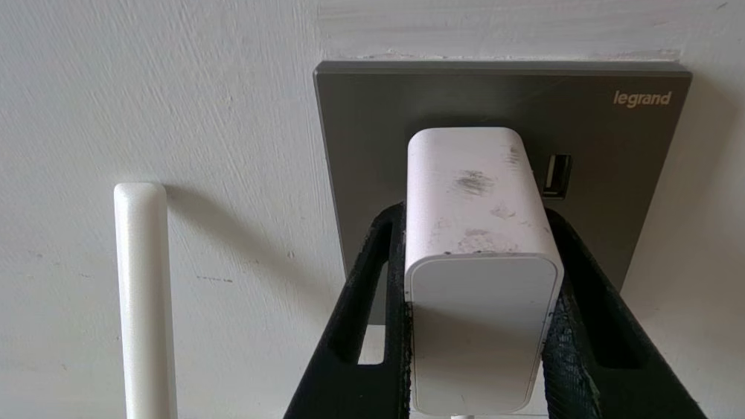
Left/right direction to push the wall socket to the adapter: left.
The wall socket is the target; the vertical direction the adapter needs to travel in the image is up.
